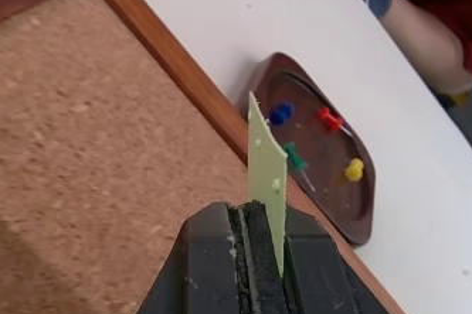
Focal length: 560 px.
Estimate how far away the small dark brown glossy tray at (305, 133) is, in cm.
29.6
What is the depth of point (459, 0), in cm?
69.4
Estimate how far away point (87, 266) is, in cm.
14.3
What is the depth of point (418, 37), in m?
0.719
